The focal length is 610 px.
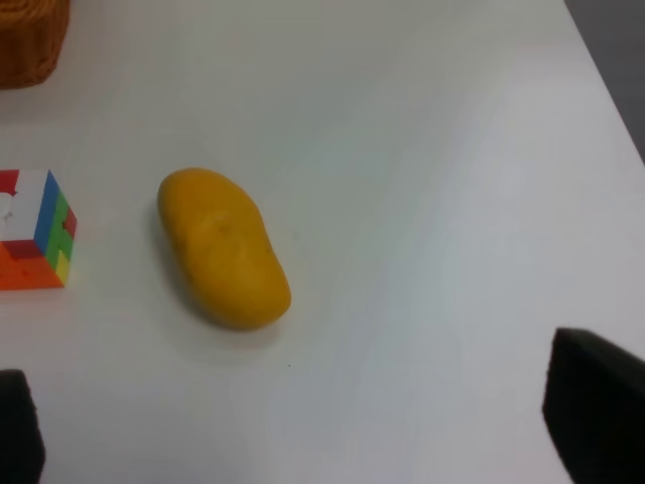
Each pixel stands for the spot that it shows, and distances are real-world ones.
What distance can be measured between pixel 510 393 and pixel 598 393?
0.018m

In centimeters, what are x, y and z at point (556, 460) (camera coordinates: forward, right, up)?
(9.5, 3.5, -3.3)

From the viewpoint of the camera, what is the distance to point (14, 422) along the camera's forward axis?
0.093 meters

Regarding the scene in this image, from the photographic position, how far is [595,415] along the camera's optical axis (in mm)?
91

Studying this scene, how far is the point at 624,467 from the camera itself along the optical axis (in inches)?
3.15

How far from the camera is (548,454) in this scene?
0.098 metres

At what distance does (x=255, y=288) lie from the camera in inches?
12.46

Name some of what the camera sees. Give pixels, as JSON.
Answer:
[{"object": "mango", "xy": [222, 247]}]

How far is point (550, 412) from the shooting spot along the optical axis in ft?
0.314

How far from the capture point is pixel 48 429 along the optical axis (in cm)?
9.4

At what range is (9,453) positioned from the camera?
0.287 feet

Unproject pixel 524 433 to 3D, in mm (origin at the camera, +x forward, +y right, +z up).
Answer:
(105, 34, -32)
